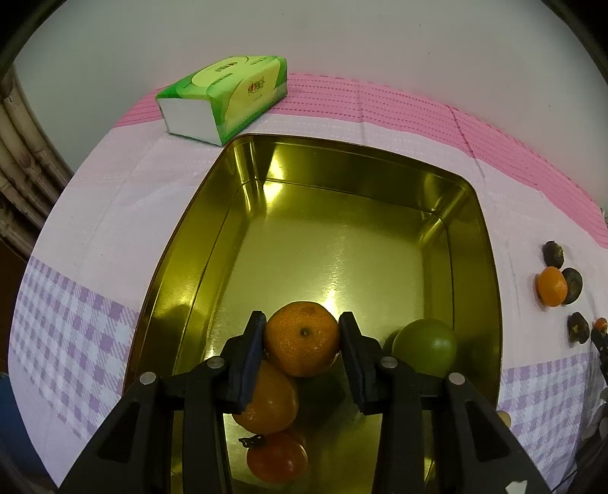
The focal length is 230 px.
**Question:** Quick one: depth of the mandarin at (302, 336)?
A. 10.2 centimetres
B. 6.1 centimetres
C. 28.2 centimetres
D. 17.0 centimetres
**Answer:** A

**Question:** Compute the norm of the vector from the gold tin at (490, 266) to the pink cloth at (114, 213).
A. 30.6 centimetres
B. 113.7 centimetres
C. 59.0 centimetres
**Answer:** A

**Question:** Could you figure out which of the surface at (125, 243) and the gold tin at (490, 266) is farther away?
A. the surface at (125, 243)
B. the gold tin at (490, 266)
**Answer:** A

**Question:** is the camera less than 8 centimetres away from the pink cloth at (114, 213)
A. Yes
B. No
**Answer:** B

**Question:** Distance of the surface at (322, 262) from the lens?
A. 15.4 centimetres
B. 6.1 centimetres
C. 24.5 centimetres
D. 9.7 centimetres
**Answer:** A

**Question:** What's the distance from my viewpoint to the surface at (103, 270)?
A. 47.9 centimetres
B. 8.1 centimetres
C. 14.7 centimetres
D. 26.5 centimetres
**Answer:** C

